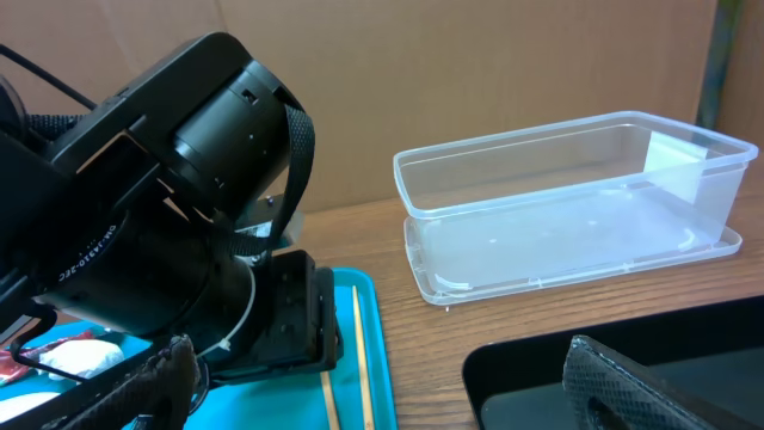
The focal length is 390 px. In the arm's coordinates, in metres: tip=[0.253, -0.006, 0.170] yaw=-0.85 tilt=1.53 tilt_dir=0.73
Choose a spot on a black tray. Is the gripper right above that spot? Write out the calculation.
Black tray: at (698, 344)
Going straight down, the gripper lands: below the picture
Error right in the picture: about 0.202 m
Error up in the picture: about 0.136 m
Picture right, in the arm's axes = (cos(yaw), sin(yaw)) = (cos(-0.85), sin(-0.85)) = (0.660, -0.751)
Picture up, in the arm's axes = (-sin(yaw), cos(yaw)) = (0.751, 0.660)
Move = error right * picture right + error up * picture up = 0.202 * (0.660, -0.751) + 0.136 * (0.751, 0.660) = (0.235, -0.062) m
Goal = tip + move = (0.253, -0.006) + (0.235, -0.062) = (0.488, -0.068) m
Length of the move = sqrt(0.235^2 + (-0.062)^2) = 0.243 m
Lined up (within 0.02 m)? 0.243 >= 0.02, so no
